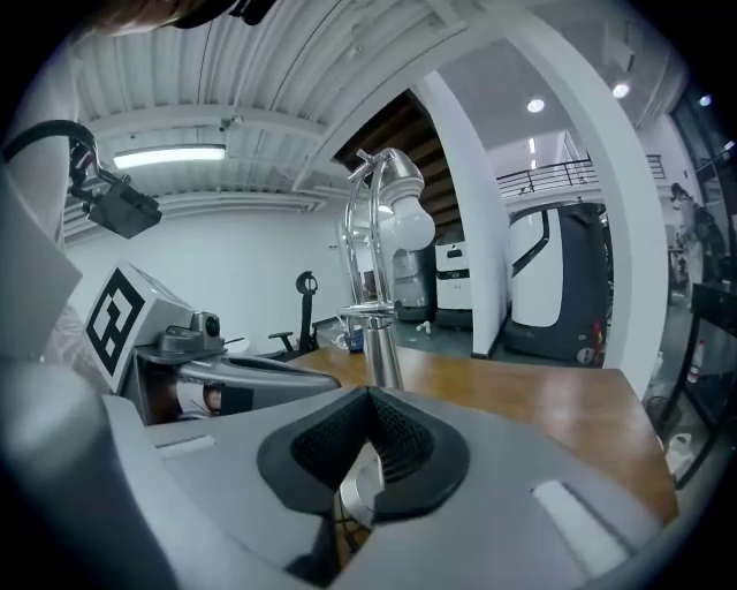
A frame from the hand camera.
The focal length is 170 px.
[request] Find the depth of pixel (319, 327). Report lengths in cm. Round it. Say it as you would aloud.
[reply] two hundred eighty-one centimetres
[request] Depth to pixel (297, 308), please. Report lengths in cm. Round it. Say it as you would aloud.
[reply] two hundred seventy centimetres
[request] Need depth of pixel (463, 257) from the camera. Report lengths in cm. Round it. Say it as you would aloud.
[reply] one hundred fifty-five centimetres
